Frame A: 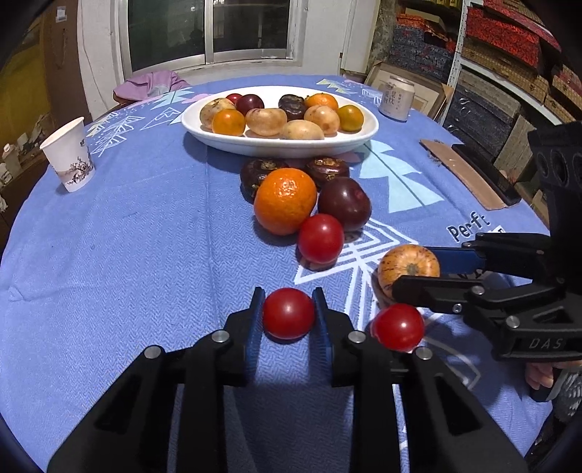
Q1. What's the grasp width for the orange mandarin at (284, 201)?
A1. Roughly 37 mm

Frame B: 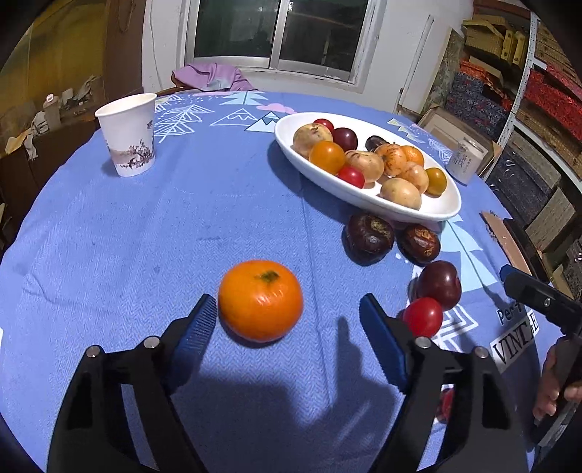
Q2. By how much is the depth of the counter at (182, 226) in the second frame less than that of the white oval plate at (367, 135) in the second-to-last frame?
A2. 38 mm

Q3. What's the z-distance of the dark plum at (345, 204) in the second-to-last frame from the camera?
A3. Roughly 141 mm

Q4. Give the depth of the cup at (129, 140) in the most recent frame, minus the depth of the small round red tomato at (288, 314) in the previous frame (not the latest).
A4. 69 mm

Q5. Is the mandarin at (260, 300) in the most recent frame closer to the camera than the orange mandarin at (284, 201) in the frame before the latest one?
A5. Yep

